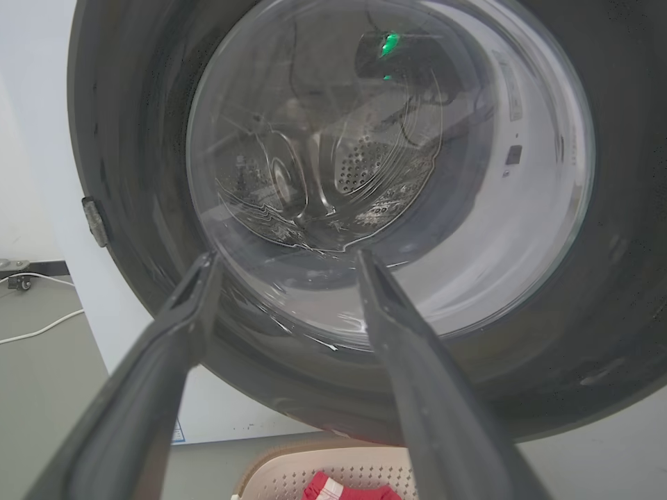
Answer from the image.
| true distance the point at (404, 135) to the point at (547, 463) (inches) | 23.1 |
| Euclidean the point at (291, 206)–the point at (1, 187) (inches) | 36.9 |
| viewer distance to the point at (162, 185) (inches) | 12.0 |
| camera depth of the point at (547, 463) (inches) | 23.2 |
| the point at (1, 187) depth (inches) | 31.5 |
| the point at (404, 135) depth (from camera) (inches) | 15.4 |
